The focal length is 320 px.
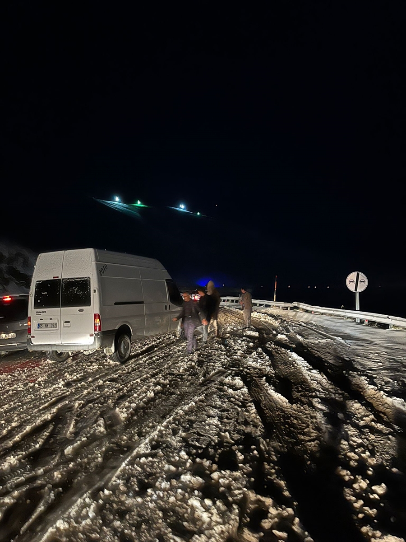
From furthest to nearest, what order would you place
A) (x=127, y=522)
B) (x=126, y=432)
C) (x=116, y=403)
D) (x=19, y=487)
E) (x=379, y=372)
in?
(x=379, y=372), (x=116, y=403), (x=126, y=432), (x=19, y=487), (x=127, y=522)

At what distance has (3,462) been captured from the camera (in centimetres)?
355

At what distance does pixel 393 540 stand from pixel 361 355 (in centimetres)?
598

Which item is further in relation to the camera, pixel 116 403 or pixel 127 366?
pixel 127 366

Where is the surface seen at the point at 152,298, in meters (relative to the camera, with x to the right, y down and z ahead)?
(-1.49, 0.81, 9.42)

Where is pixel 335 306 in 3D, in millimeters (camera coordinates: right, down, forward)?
(19152, 5105, 45875)

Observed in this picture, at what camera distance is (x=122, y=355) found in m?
7.77

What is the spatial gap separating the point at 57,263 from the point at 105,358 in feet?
8.82

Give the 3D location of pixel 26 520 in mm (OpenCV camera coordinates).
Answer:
(-1464, 2071, 2645)

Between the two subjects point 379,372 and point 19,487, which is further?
point 379,372

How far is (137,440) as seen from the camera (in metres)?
3.88

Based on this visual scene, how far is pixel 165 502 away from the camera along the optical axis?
9.12 feet

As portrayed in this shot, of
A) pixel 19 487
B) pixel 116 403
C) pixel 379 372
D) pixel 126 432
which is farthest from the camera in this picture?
pixel 379 372

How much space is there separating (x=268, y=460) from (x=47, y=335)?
19.4 feet

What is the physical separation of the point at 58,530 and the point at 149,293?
22.9ft

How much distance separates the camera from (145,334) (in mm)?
8820

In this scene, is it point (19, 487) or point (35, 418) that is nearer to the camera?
point (19, 487)

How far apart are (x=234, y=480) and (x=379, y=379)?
4080 mm

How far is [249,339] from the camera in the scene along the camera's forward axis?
1016 cm

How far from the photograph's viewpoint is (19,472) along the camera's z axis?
3348 millimetres

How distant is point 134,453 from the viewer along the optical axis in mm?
3594

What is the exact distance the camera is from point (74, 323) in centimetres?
718

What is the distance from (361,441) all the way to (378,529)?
1.41 m
